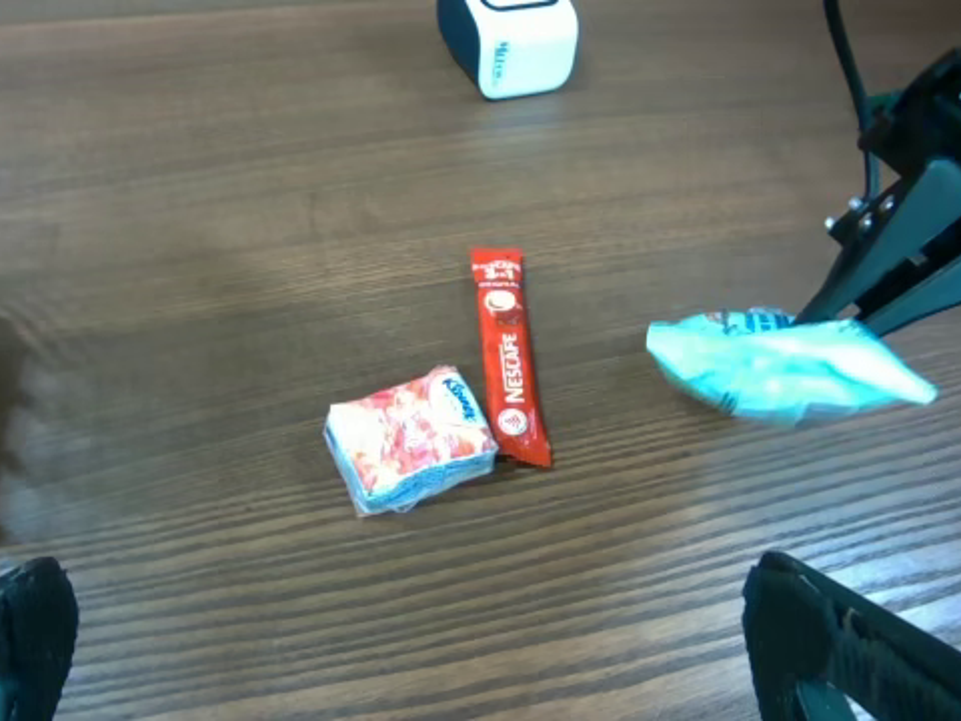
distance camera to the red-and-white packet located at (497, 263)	16 in
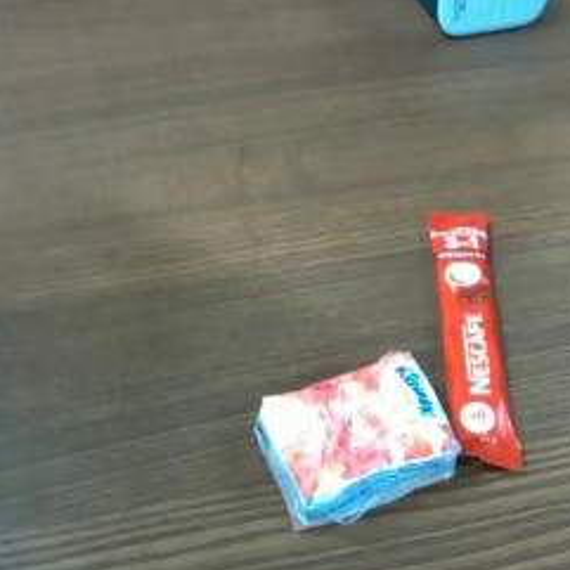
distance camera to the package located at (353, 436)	12 in
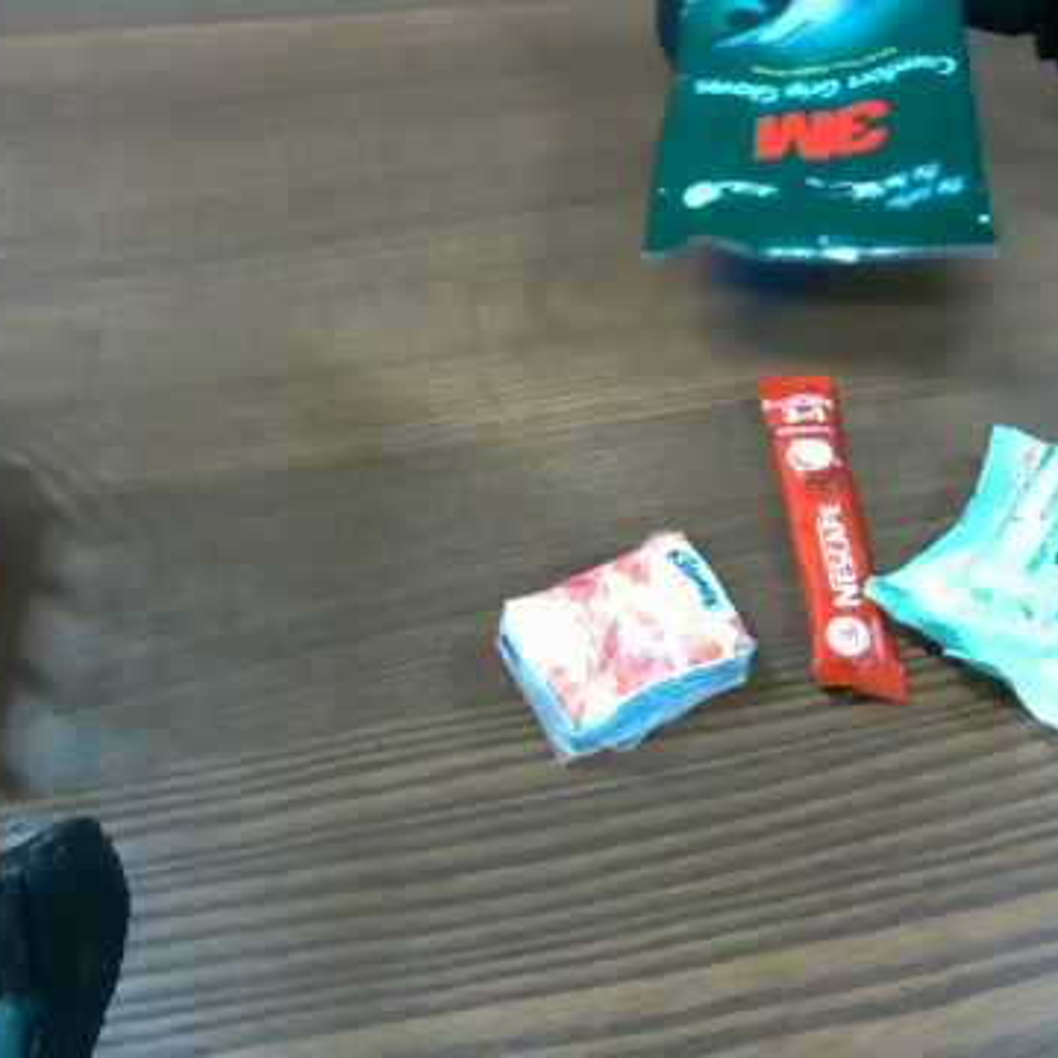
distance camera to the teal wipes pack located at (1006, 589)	13 in
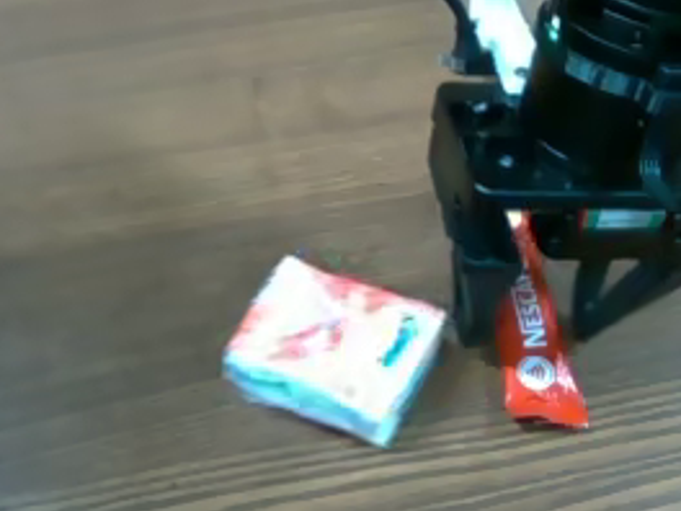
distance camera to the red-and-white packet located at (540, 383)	13 in
